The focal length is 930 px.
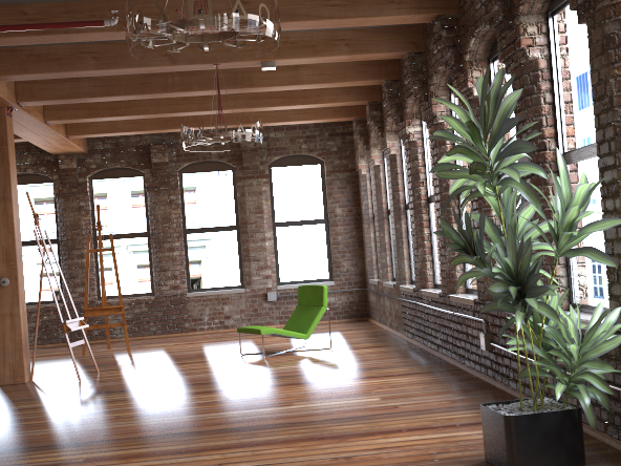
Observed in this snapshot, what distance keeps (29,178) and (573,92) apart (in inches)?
444

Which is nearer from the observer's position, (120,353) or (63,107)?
(63,107)

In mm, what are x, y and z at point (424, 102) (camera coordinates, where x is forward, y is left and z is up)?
(9308, -1143, 1310)

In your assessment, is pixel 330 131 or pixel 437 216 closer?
pixel 437 216

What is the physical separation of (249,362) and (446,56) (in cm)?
451

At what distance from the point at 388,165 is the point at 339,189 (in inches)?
129

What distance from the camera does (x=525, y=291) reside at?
4653 millimetres

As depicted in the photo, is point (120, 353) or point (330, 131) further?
point (330, 131)

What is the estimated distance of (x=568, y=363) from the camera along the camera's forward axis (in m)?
4.81

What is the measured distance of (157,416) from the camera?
744cm

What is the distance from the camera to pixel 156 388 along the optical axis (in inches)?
357

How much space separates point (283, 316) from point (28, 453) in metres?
9.22

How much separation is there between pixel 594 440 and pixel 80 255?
36.9 feet

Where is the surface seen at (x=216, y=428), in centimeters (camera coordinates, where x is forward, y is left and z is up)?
(669, 67, -141)

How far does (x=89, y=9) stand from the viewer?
7592mm

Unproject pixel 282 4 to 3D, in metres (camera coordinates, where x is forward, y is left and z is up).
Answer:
(7.71, 0.23, 1.89)

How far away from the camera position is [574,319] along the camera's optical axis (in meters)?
4.89

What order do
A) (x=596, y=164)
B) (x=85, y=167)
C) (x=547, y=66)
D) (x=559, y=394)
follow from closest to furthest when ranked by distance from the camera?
(x=559, y=394)
(x=596, y=164)
(x=547, y=66)
(x=85, y=167)

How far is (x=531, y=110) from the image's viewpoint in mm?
6305

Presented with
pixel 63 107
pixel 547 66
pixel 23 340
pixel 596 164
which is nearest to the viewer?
pixel 596 164

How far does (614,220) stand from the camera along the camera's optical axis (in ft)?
15.1

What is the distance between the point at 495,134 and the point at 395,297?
25.2 ft

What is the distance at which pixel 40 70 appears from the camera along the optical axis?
900 centimetres
